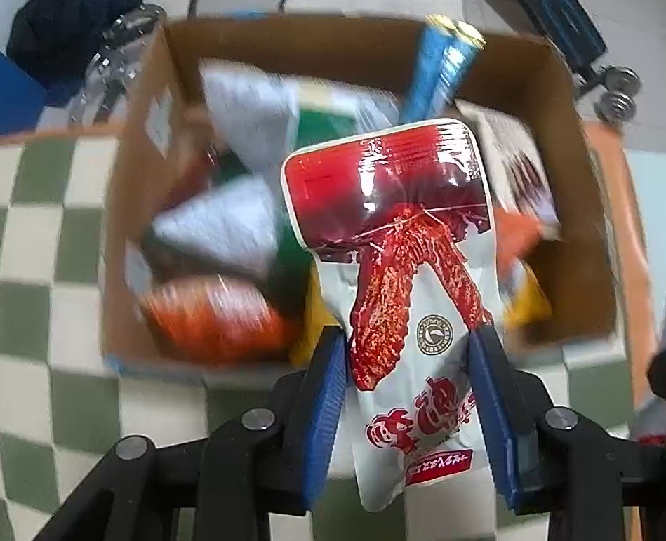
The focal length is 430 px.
Question: Less than 16 cm from the camera: is that where the point at column 502, row 70 is? Yes or no?
Answer: No

Question: Calculate the distance from the point at column 264, row 307 to the point at column 502, row 70. Reply in plain English.
Answer: 28.3 cm

Question: I'm wondering how far the point at column 252, row 60 is from the point at column 608, row 31. Reply in plain English.
Answer: Estimated: 182.8 cm.

